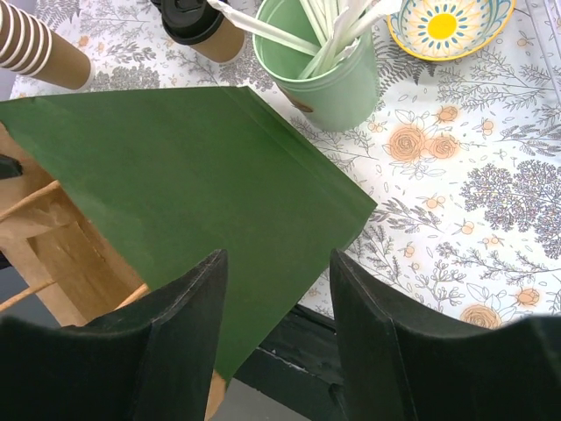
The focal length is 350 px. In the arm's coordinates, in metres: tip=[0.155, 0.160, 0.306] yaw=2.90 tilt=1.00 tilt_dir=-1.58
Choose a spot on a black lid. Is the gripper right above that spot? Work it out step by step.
Black lid: pixel (191, 21)
Where the gripper would land: (362, 248)
Error right in the image ≈ -0.177 m
Error up in the image ≈ 0.264 m
Image right, in the arm's axes = (cos(yaw), sin(yaw)) = (cos(2.90), sin(2.90)) = (-0.971, 0.239)
Image up, in the arm's axes = (-sin(yaw), cos(yaw)) = (-0.239, -0.971)
Move = error right · image right + error up · image up = -0.177 · (-0.971, 0.239) + 0.264 · (-0.239, -0.971) = (0.109, -0.299) m
New position = tip + move = (0.155, 0.160) + (0.109, -0.299) = (0.264, -0.139) m
Length of the move = √(0.109² + (-0.299)²) = 0.318 m
Lined up (within 0.02 m)? 0.318 ≥ 0.02, so no
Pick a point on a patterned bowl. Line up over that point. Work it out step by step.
Patterned bowl: pixel (433, 30)
Where the gripper would land: (362, 248)
Error right in the image ≈ 0.089 m
Error up in the image ≈ 0.257 m
Image right, in the arm's axes = (cos(yaw), sin(yaw)) = (cos(2.90), sin(2.90)) = (-0.971, 0.239)
Image up, in the arm's axes = (-sin(yaw), cos(yaw)) = (-0.239, -0.971)
Move = error right · image right + error up · image up = 0.089 · (-0.971, 0.239) + 0.257 · (-0.239, -0.971) = (-0.148, -0.228) m
New position = tip + move = (0.155, 0.160) + (-0.148, -0.228) = (0.007, -0.068) m
Length of the move = √((-0.148)² + (-0.228)²) = 0.272 m
Lined up before moving (within 0.02 m)? 0.272 ≥ 0.02, so no
